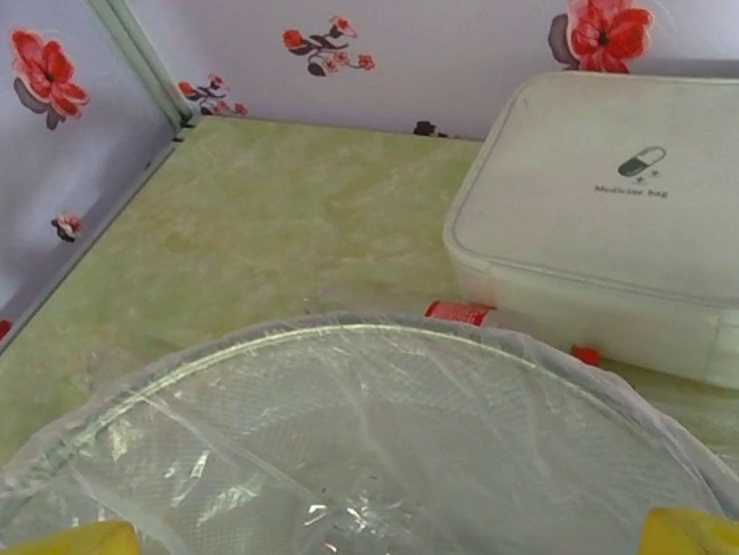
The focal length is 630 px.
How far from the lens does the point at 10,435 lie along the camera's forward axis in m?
0.616

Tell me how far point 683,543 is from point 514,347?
0.122 m

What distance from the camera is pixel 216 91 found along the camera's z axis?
865mm

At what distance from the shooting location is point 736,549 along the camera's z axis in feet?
0.239

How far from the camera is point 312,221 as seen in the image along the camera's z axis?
2.231ft

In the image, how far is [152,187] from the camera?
81.3cm

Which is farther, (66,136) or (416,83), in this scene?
(66,136)

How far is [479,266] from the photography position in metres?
0.462

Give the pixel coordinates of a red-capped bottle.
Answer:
[461,309]

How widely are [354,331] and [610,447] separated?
0.090 metres

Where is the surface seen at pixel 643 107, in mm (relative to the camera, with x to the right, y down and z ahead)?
(222, -137, 505)

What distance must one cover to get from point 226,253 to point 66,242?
293 millimetres

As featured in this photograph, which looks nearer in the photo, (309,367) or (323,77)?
(309,367)

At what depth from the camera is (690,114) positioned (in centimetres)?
48.5

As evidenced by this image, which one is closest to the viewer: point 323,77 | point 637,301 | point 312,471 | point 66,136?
point 312,471

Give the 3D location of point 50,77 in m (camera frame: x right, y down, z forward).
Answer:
(-0.394, -0.247, 0.779)

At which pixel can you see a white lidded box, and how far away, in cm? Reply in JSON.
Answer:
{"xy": [653, 211], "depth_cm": 43.9}

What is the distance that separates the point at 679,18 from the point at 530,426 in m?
0.438

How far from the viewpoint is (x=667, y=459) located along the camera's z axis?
6.69 inches
